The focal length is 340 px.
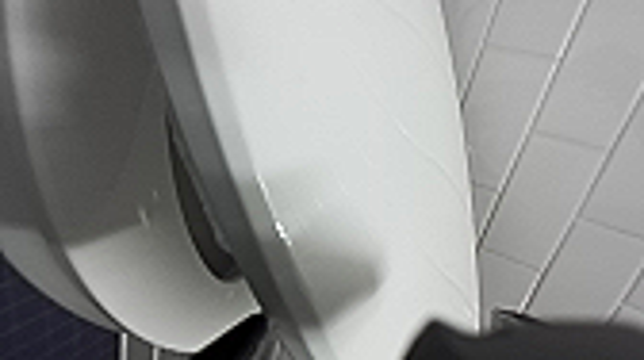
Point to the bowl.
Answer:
(93, 216)

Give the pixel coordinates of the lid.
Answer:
(331,143)

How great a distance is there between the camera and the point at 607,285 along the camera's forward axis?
425mm

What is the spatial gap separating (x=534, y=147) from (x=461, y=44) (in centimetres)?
16.1

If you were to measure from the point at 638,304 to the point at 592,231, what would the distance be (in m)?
0.118

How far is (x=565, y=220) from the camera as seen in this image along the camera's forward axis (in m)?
0.432

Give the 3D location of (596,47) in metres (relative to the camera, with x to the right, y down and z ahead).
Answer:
(0.310, -0.158, 0.379)

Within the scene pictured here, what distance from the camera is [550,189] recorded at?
432 mm

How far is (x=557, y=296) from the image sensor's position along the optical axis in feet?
1.492

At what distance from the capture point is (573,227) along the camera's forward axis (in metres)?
0.430

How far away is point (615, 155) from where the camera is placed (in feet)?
1.288

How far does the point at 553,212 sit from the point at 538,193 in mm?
31

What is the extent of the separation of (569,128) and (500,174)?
0.299 ft

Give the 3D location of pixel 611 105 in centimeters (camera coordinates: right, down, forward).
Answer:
(33.1, -9.5, 38.4)

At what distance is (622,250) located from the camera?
41.1 cm

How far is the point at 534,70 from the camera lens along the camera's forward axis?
412 millimetres

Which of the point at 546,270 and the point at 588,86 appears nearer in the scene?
the point at 588,86
